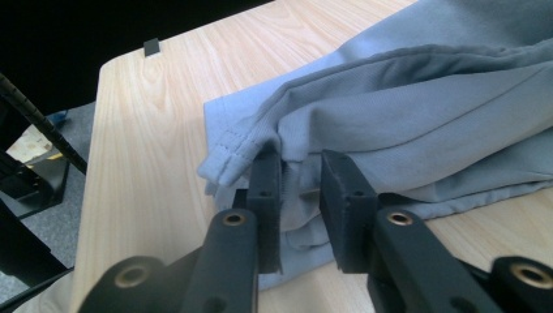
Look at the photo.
In the depth comparison of point (330, 275) and point (322, 124), the closer one is point (322, 124).
In the depth comparison of point (17, 197) and point (526, 103), the closer one is point (526, 103).
In the depth comparison of point (35, 44) and point (522, 137), the closer one is point (522, 137).
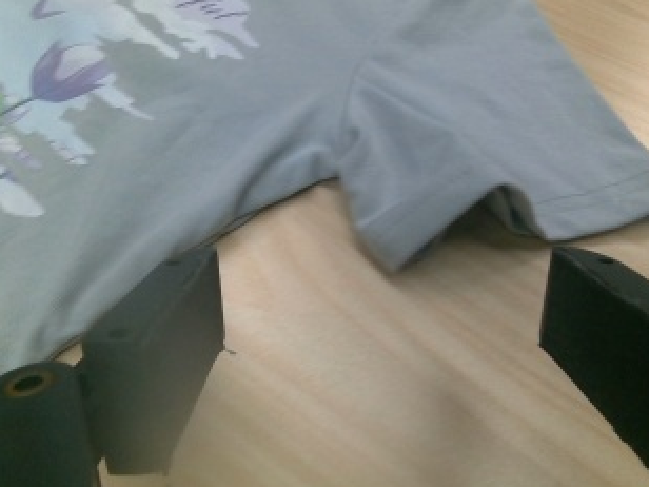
In the depth comparison of point (390, 447) and point (403, 140), the closer one is point (390, 447).
In the depth comparison of point (538, 319) and point (165, 361), the closer one is point (165, 361).
In the depth comparison of point (243, 213) and point (135, 55), the closer one is point (243, 213).
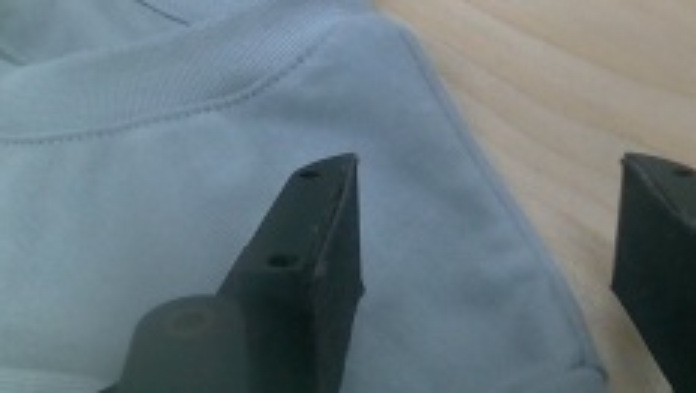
In the depth comparison of point (598, 112) and point (40, 334), the closer one is point (40, 334).
In the depth comparison of point (382, 367) and point (313, 304), the closer one is point (313, 304).
In the depth comparison of point (520, 31) and point (442, 211), the closer one is point (442, 211).
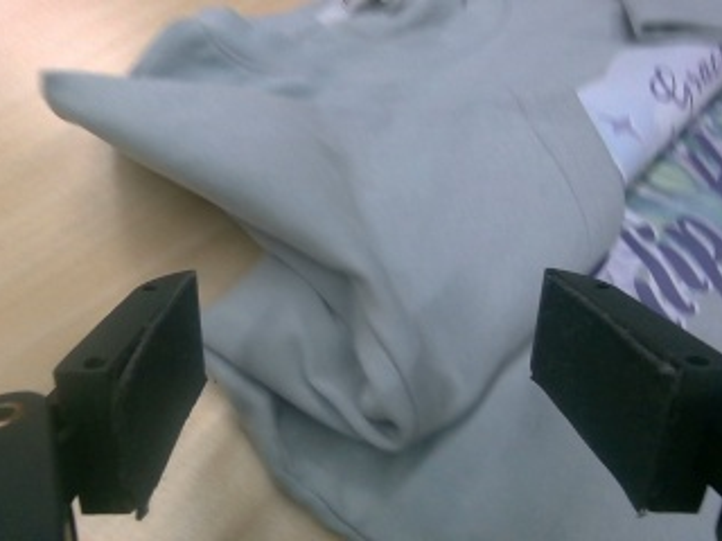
In the depth comparison of point (414, 52) and point (698, 393), the closer one is point (698, 393).
In the depth comparison of point (357, 512) and point (684, 291), the closer one is point (357, 512).
In the depth comparison of point (298, 104) and point (637, 50), the closer one is point (298, 104).
